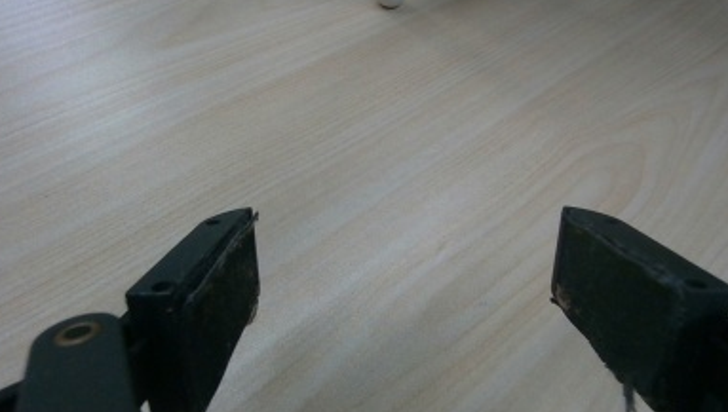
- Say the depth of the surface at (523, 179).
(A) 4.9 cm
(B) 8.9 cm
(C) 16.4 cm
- C
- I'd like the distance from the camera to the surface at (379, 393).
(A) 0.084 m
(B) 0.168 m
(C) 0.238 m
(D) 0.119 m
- D
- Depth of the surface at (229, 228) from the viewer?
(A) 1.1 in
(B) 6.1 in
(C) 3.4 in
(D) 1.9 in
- C
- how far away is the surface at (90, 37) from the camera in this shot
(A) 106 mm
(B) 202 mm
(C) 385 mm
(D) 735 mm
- B
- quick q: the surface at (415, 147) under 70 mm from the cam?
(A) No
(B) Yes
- A
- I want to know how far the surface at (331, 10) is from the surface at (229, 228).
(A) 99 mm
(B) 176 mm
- B
